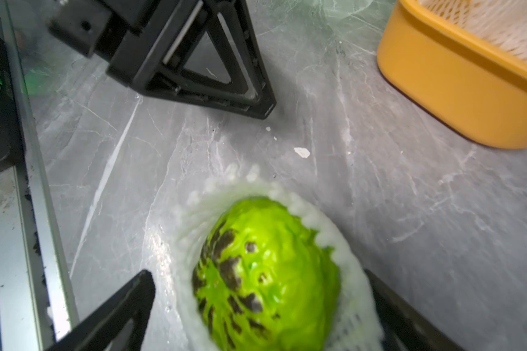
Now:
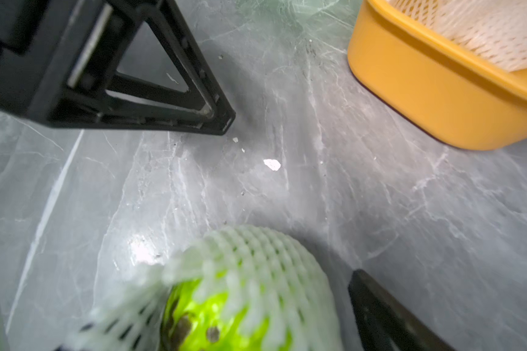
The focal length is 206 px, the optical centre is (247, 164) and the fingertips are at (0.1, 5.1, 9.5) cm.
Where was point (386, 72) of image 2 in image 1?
[416, 71]
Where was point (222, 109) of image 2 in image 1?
[267, 96]
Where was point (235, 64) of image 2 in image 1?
[268, 62]
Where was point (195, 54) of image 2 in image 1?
[253, 44]
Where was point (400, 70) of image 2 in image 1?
[430, 68]
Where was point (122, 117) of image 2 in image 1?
[192, 94]
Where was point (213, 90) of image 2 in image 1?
[262, 77]
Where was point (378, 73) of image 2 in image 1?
[408, 72]
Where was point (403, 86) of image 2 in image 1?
[432, 84]
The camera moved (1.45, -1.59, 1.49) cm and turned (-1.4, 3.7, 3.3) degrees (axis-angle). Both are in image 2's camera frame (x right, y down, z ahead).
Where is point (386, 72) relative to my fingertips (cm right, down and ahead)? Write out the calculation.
Match in image 1: (416, 71)
Lens distortion: small
With the camera's turn undone = (416, 71) rotated by (1.4, -3.7, -3.3) degrees = (391, 61)
Shift in y = 61 - 72 = -11 px
Pixels from centre = 61 - 164 = -103 px
Depth = (focal length * move down - pixels from centre * move ahead) / shift = (206 * (-1.59) - (-103) * 1.49) / (-11) = (-327.54 - (-153.47)) / (-11) = -174.07 / (-11) = 15.8 cm
Right of the camera ≈ 10.6 cm
Down from the camera ≈ -6.6 cm
Offset = (right, down, depth) - fingertips = (10.6, -6.6, 15.8) - (0.1, 5.1, 9.5) = (10.5, -11.7, 6.3) cm
Is that point where the fingertips would close? no
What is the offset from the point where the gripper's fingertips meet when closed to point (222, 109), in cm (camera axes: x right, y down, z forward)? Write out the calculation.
Match in image 1: (267, 96)
Lens distortion: small
With the camera's turn undone = (267, 96) rotated by (1.4, -3.7, -3.3) degrees = (250, 90)
Shift in x = 250 - 222 = 28 px
Pixels from centre = 250 - 247 = 3 px
Depth = (focal length * move right - pixels from centre * move ahead) / shift = (206 * 1.45 - 3 * 1.49) / 28 = (298.7 - 4.47) / 28 = 294.23 / 28 = 10.5 cm
Right of the camera ≈ -1.3 cm
Down from the camera ≈ -2.6 cm
Offset = (right, down, depth) - fingertips = (-1.3, -2.6, 10.5) - (0.1, 5.1, 9.5) = (-1.4, -7.7, 1.0) cm
Is that point where the fingertips would close? no
